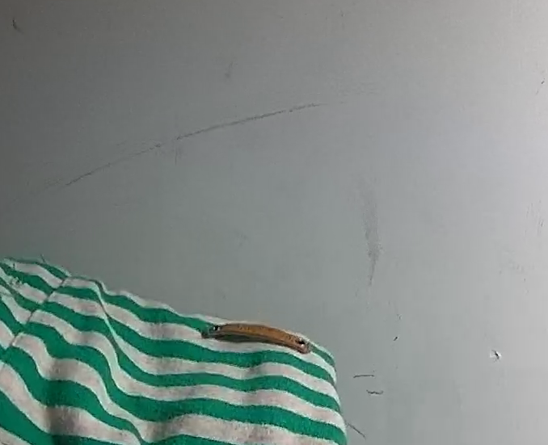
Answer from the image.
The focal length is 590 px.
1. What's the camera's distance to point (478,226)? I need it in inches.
14.0 in.
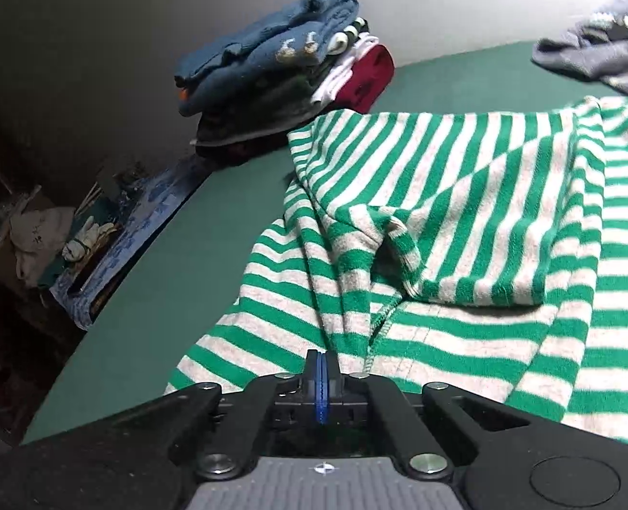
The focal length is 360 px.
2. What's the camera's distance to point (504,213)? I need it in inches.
6.3 in.
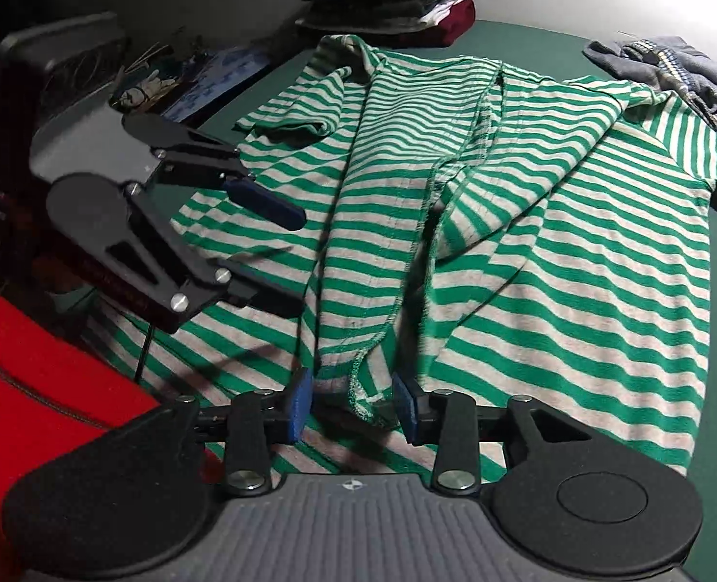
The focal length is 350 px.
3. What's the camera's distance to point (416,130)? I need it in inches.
11.0 in.
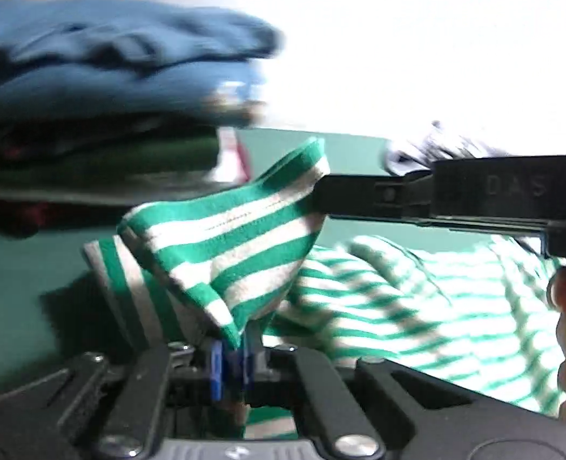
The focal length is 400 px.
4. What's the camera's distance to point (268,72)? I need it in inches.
19.0 in.
